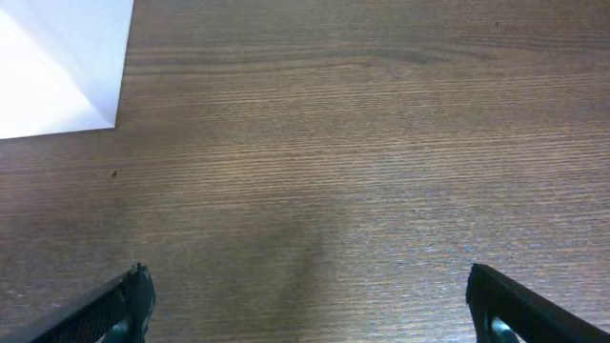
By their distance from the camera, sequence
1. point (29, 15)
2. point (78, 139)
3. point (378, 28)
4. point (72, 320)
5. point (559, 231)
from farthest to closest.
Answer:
point (378, 28)
point (78, 139)
point (559, 231)
point (29, 15)
point (72, 320)

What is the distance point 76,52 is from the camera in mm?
177

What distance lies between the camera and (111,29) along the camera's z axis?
0.219 m

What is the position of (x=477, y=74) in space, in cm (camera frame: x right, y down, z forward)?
(13.2, -7.2, 23.0)

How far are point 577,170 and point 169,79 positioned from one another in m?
0.282

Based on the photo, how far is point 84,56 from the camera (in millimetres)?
184

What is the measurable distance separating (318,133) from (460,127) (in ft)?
0.318

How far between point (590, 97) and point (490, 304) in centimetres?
22.8

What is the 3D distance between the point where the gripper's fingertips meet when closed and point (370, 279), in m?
0.083

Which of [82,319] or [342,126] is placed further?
[342,126]

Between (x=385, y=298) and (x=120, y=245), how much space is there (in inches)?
5.81

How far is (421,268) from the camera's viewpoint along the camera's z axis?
16.8 centimetres

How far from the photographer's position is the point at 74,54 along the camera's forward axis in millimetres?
174

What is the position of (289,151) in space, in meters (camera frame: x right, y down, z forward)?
(-0.008, -0.012, 0.199)

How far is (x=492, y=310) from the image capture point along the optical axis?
0.267ft

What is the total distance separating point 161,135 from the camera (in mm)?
203

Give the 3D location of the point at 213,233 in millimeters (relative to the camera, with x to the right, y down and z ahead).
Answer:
(-50, 36, 175)

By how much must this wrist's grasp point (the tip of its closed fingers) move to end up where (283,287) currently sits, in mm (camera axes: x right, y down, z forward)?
(-10, 27, 68)

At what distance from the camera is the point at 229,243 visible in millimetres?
173

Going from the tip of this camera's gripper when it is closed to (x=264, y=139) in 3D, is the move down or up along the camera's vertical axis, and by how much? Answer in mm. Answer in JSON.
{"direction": "up", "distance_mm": 55}

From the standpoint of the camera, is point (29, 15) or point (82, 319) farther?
point (29, 15)

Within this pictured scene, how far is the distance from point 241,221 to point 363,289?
0.077 meters

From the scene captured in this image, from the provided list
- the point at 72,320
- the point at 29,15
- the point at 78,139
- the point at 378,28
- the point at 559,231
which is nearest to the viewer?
the point at 72,320

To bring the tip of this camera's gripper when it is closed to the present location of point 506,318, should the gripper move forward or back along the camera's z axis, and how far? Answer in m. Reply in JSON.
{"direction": "back", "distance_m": 0.019}

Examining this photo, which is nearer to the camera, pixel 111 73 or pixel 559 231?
pixel 559 231

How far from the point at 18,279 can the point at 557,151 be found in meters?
0.329

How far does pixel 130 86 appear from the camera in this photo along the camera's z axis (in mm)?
221
